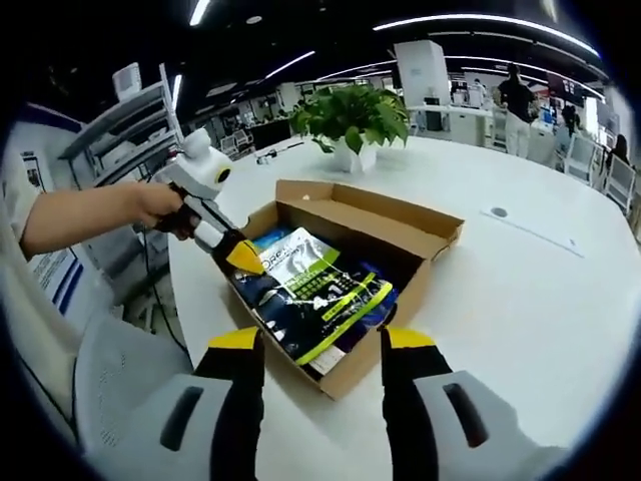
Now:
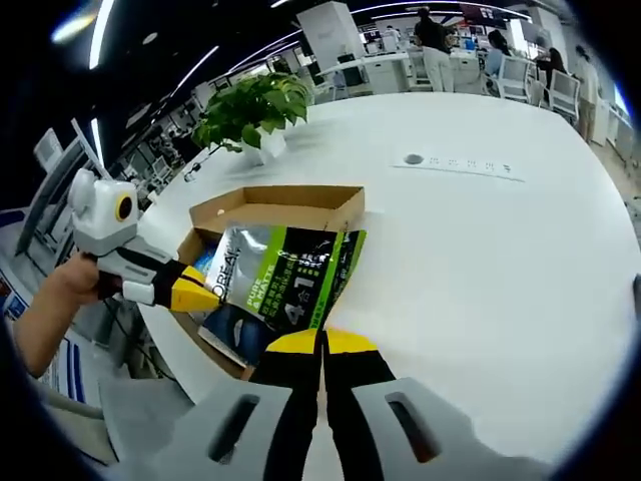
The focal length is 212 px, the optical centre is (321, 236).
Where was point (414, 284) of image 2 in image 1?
[491, 322]
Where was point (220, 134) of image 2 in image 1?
[319, 127]
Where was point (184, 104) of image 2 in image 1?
[267, 96]
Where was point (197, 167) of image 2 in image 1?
[274, 155]
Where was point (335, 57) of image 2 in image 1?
[421, 97]
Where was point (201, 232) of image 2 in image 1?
[282, 208]
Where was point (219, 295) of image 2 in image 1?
moved
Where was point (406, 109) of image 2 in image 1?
[491, 165]
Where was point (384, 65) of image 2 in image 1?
[467, 118]
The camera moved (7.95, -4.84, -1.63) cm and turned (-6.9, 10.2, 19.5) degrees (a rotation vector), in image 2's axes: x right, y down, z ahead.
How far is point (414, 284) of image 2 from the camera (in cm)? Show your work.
In image 1: (491, 322)
Lens distortion: too large to triangulate
Depth by eye ≈ 24.4 cm
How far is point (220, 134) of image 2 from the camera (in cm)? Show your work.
In image 1: (319, 127)
Lens distortion: too large to triangulate
Depth by eye ≈ 50.8 cm
